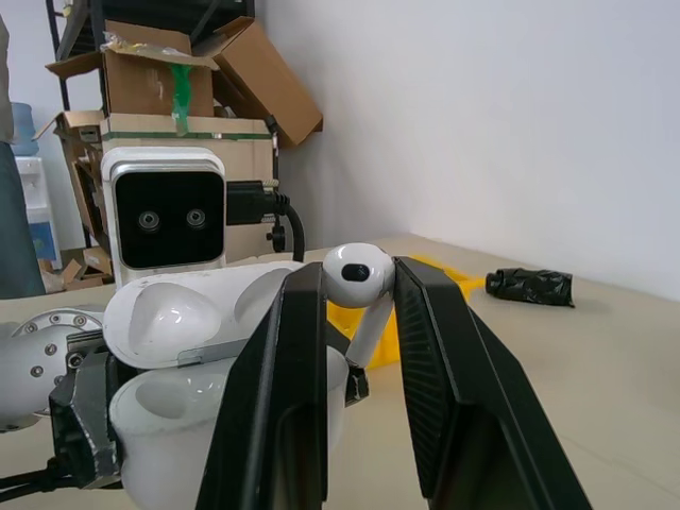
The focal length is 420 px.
1. the depth at the earbud at (357, 271)? Roughly is fine.
0.10 m
2. what's the real distance the spot at pixel (164, 94) to the earbud at (357, 271)
Roughly is fine.
1.02 m
3. How far back from the lens is the spot at pixel (177, 277)? Roughly is fine.
0.11 m
4. farther from camera: the spot at pixel (170, 249) or the spot at pixel (543, 295)?
the spot at pixel (543, 295)
5. What's the range from the camera to the spot at pixel (301, 322)? Roughly is fine.
0.07 m
6. Judging from the image, how far is the spot at pixel (214, 261) from the spot at pixel (170, 249)? Roughly is fine.
0.02 m
